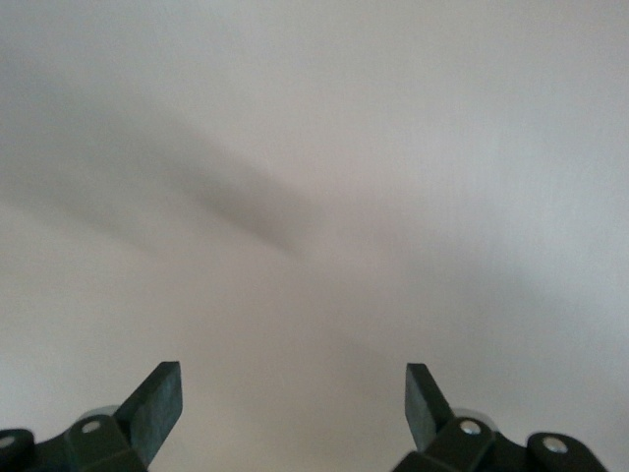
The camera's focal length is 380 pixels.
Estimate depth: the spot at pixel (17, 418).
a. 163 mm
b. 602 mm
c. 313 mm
c
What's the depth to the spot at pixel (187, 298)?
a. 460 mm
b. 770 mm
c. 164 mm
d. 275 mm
d
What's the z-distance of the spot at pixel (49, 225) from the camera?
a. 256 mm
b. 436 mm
a
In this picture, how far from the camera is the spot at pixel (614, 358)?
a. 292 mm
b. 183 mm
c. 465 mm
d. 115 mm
a
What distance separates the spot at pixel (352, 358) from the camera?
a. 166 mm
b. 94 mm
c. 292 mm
c
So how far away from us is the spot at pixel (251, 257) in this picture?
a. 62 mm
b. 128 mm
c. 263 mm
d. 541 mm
c
